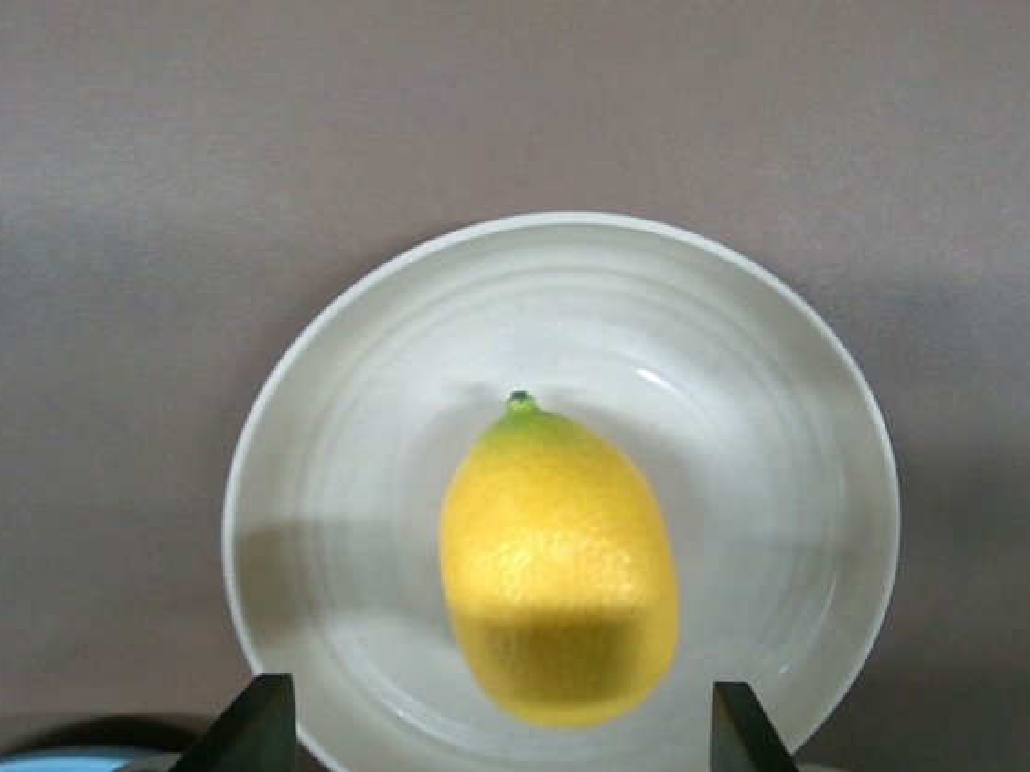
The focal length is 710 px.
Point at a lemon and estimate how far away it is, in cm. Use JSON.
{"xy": [558, 566], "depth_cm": 16.6}
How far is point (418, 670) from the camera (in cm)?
22.9
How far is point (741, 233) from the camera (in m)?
0.21
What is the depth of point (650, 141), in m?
0.20
